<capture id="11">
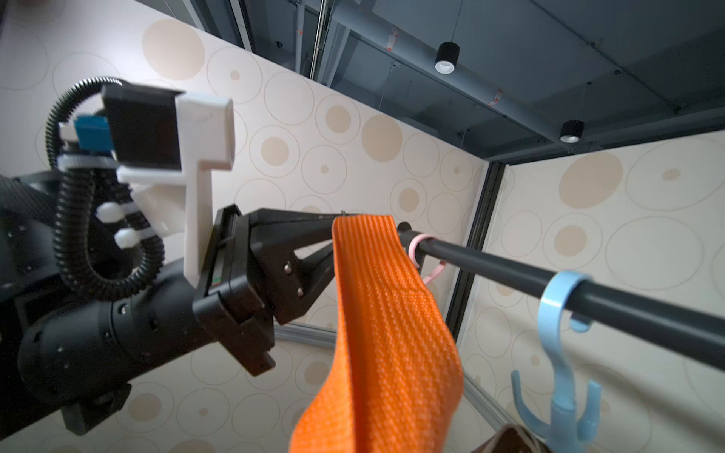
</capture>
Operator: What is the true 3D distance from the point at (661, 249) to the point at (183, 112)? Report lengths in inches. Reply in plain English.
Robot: The direct distance between the point at (661, 249) and the point at (183, 112) works out to 22.4 inches.
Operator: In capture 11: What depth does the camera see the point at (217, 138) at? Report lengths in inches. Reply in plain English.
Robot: Looking through the camera, the point at (217, 138) is about 4.6 inches away.
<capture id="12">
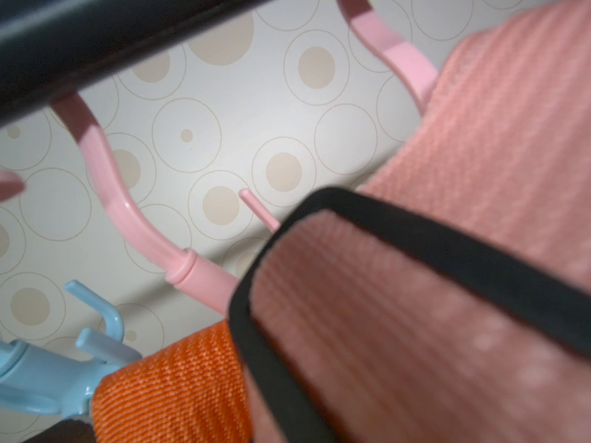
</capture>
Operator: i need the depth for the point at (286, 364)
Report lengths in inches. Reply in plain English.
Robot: Seen from the camera, the point at (286, 364) lies at a depth of 2.6 inches.
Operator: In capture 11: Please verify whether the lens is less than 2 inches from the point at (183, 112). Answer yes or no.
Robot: no
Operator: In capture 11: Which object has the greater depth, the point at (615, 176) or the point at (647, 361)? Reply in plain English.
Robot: Ranking the point at (615, 176) and the point at (647, 361) by depth, the farther comes out as the point at (615, 176).
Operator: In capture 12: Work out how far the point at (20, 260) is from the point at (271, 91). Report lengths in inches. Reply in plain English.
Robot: The segment joining the point at (20, 260) and the point at (271, 91) has a length of 17.9 inches.
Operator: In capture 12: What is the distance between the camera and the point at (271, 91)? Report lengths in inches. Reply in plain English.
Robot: The distance from the camera to the point at (271, 91) comes out to 15.0 inches.
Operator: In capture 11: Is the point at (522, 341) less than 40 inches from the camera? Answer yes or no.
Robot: yes
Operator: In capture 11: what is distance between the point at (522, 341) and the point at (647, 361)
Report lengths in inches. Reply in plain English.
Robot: distance from the point at (522, 341) to the point at (647, 361) is roughly 7.4 inches
